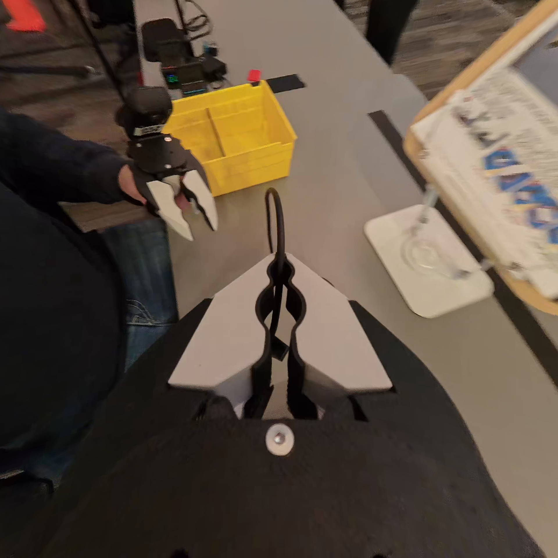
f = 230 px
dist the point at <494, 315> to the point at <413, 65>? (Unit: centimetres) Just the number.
245.0
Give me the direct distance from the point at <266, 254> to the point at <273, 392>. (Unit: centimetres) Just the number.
25.7
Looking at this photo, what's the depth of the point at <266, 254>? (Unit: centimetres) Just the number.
48.2
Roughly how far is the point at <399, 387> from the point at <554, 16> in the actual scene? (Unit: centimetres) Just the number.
47.2
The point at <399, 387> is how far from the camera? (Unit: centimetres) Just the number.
6.4
